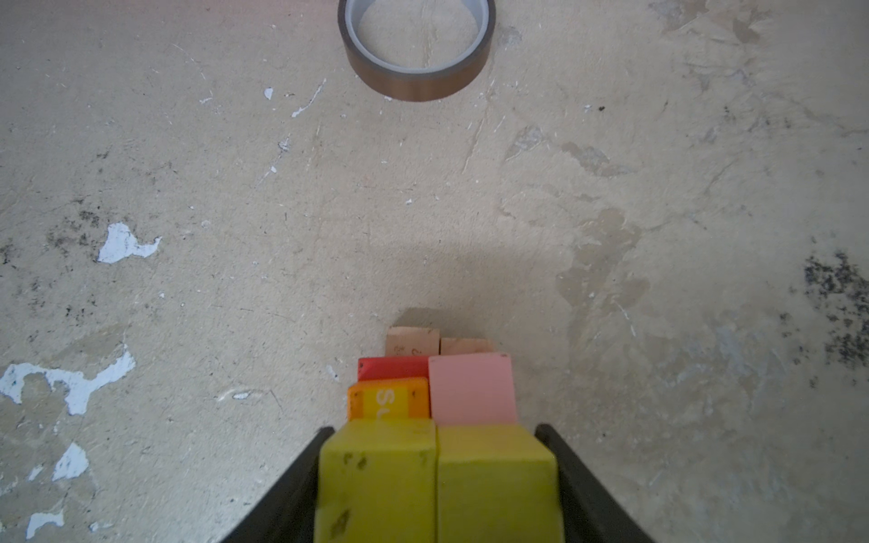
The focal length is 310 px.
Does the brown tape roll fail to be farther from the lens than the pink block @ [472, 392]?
no
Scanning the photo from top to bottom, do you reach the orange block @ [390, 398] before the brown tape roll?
no
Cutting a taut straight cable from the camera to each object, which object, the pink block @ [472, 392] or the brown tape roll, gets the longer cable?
the brown tape roll
